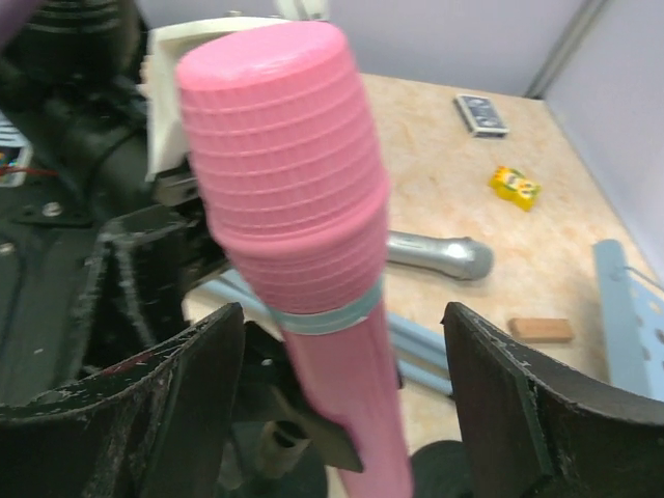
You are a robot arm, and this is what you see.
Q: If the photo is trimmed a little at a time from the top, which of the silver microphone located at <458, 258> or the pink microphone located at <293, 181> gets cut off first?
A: The pink microphone
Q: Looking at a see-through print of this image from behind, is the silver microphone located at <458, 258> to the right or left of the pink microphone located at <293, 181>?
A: Left
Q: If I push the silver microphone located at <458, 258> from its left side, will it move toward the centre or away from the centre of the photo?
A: Away from the centre
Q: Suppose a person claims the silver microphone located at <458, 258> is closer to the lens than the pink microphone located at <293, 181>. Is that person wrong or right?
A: Wrong
